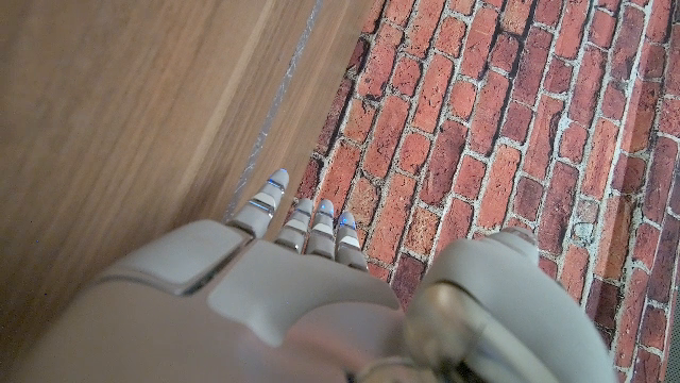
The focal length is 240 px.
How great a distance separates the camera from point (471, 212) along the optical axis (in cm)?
51.4

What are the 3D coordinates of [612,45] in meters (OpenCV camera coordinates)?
(0.649, -0.346, 0.572)

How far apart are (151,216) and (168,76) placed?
7.6cm

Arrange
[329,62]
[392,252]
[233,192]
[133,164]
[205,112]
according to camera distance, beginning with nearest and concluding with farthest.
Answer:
[133,164] → [205,112] → [233,192] → [329,62] → [392,252]

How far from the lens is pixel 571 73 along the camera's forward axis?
0.56m

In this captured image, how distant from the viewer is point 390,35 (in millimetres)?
556

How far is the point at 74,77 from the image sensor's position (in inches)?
3.33

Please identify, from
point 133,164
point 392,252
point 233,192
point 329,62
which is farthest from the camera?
point 392,252

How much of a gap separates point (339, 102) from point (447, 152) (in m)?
0.26

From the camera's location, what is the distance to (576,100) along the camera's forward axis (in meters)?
0.55

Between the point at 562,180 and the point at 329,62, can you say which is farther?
the point at 562,180

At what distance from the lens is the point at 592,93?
21.91 inches

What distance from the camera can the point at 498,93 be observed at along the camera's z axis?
548 mm

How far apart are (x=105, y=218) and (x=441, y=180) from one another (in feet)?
1.72

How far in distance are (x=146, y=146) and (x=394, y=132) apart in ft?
1.54

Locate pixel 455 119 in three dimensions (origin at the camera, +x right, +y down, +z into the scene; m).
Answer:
(0.252, -0.168, 0.537)

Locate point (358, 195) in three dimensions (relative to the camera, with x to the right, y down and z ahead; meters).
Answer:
(0.031, -0.009, 0.509)

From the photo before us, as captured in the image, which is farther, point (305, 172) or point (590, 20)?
point (590, 20)

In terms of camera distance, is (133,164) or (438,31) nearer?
(133,164)

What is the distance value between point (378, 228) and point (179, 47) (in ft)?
1.42

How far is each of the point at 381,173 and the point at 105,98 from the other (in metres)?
0.46

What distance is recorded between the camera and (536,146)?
21.14 inches

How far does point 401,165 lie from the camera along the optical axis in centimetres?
51.8
